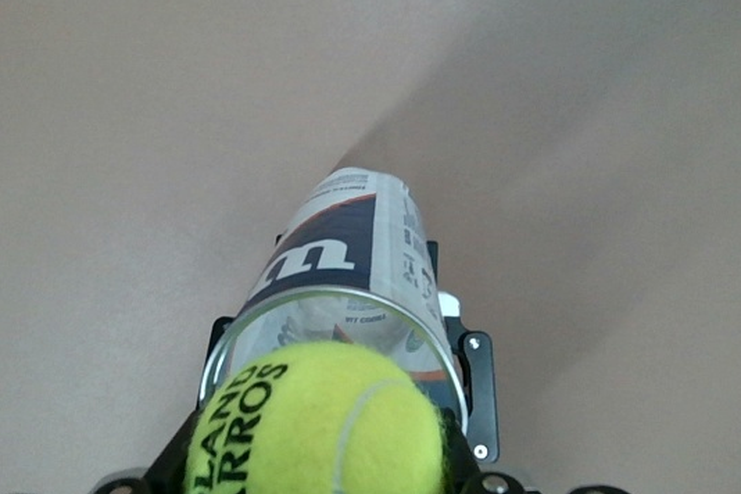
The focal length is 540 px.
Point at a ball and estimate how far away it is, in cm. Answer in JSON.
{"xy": [315, 455], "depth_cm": 11.2}
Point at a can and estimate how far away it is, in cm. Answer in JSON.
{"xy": [348, 274], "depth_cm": 16.6}
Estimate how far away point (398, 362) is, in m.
0.16
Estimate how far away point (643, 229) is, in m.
0.34
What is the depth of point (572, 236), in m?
0.34
